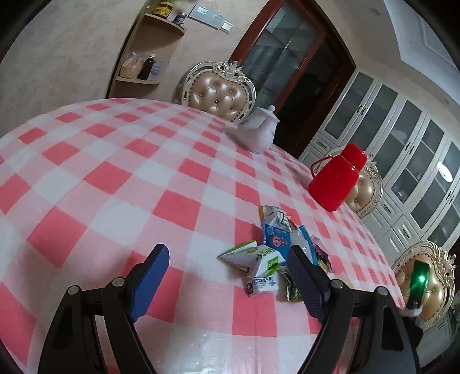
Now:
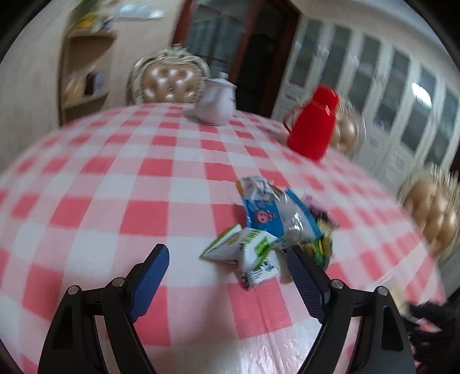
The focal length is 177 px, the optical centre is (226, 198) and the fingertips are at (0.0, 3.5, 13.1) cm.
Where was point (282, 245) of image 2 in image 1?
[285, 269]
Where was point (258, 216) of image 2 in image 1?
[273, 240]
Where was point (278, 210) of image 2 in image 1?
[290, 239]
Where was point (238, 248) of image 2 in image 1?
[254, 257]
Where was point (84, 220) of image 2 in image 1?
[120, 190]
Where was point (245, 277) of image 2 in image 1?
[250, 284]
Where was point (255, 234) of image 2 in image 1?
[270, 251]
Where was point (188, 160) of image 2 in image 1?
[222, 174]
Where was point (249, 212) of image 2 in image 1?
[265, 234]
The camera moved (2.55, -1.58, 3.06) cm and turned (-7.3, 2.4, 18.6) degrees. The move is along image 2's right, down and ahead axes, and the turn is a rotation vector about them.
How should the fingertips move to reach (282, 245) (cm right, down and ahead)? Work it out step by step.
In image 1: (285, 269)
Lens distortion: too large to triangulate
Estimated depth ≈ 19.0 cm
Right of the camera ≈ 6.5 cm
Down from the camera ≈ 5.3 cm
From the fingertips = (right, down, depth) − fingertips = (6.5, 5.3, 19.0) − (0.0, 3.5, 13.1) = (6.5, 1.8, 5.9) cm
Between the fingers? no
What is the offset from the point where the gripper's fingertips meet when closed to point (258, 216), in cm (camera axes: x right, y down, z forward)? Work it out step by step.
In image 1: (273, 240)
Lens distortion: small
With the camera's turn undone = (273, 240) rotated by (7.3, -2.4, -18.6) degrees = (272, 201)
Parallax in y = 201 − 216 = -15 px
Pixels from centre = 201 − 198 = 3 px
Depth = (focal length × move down − pixels from centre × move ahead) / parallax = (177 × (-1.58) − 3 × 3.06) / (-15) = (-279.66 − 9.18) / (-15) = -288.84 / (-15) = 19.3 cm
Right of the camera = (x − centre x) × depth / focal length = (258 − 226) × 19.3 / 177 = 3.5 cm
Down from the camera = (y − centre y) × depth / focal length = (216 − 198) × 19.3 / 177 = 2.0 cm
From the fingertips = (right, down, depth) − fingertips = (3.5, 2.0, 19.3) − (0.0, 3.5, 13.1) = (3.5, -1.5, 6.2) cm
Between the fingers? no
